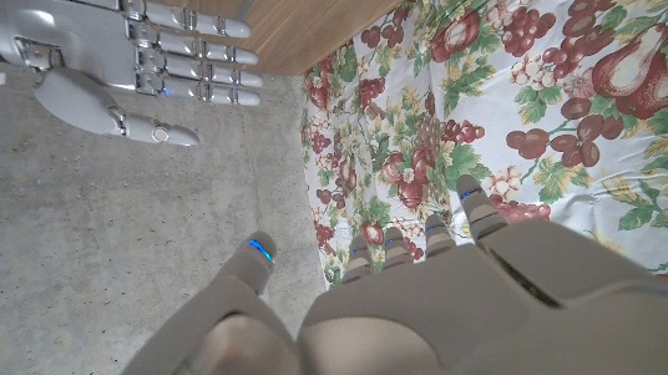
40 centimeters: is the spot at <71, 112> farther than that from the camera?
No
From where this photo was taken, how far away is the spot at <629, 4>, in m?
Approx. 0.31 meters
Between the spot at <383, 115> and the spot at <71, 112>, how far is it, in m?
Approx. 0.51 meters
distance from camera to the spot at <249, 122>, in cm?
Approx. 81 centimeters
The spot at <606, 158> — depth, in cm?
Approx. 34 centimeters
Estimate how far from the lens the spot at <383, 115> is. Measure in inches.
Approx. 25 inches
